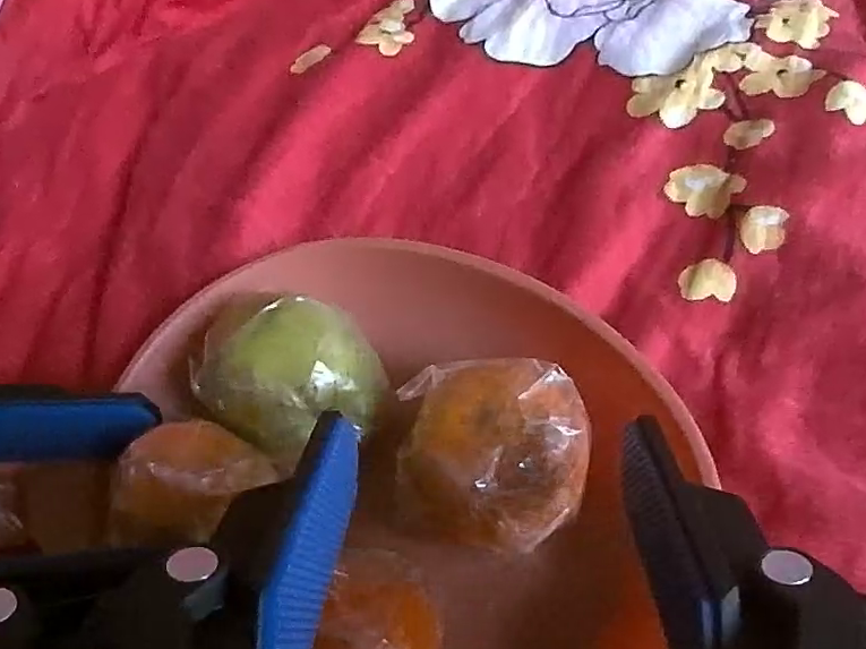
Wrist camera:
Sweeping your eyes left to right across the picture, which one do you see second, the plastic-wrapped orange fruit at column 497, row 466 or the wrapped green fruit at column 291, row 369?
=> the plastic-wrapped orange fruit
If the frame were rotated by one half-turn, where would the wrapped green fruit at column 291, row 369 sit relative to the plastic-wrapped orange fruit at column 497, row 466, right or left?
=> right
